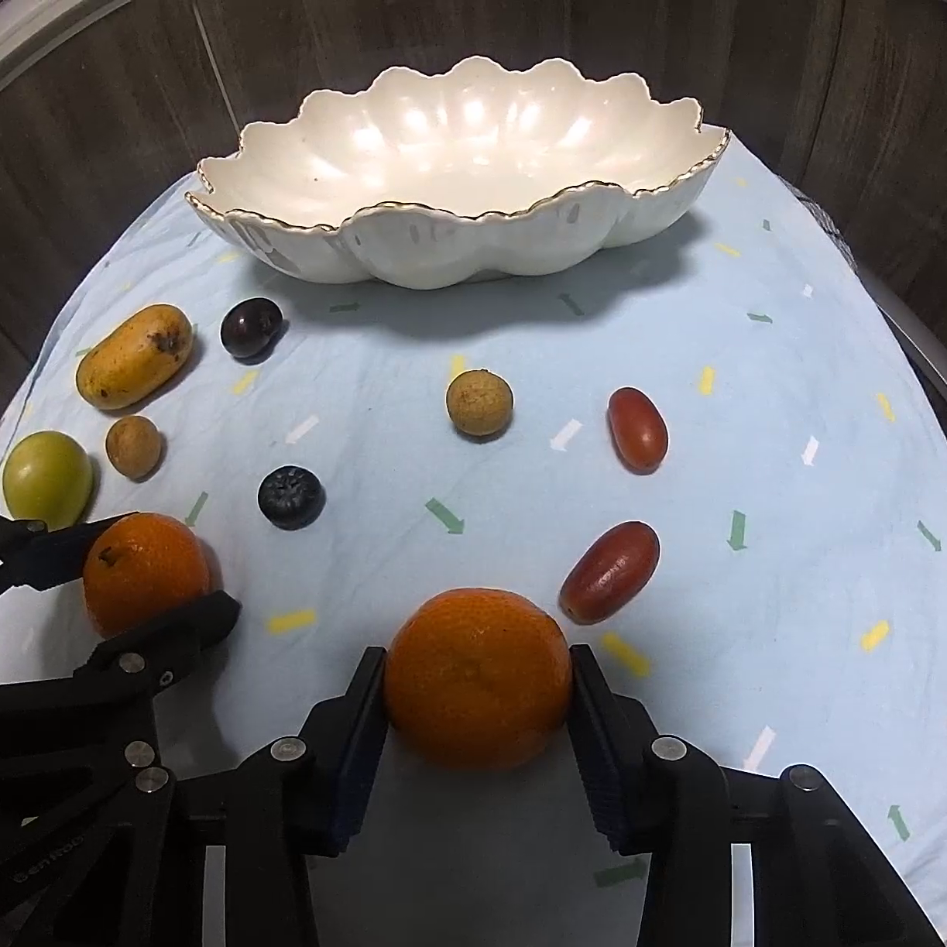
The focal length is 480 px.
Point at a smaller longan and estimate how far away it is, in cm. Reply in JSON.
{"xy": [479, 396], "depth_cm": 14.5}
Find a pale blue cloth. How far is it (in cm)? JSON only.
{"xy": [467, 879], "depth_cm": 10.2}
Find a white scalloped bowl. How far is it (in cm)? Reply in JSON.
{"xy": [415, 180], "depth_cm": 24.0}
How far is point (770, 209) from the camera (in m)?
0.21
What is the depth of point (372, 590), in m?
0.14
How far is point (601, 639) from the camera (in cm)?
12.7
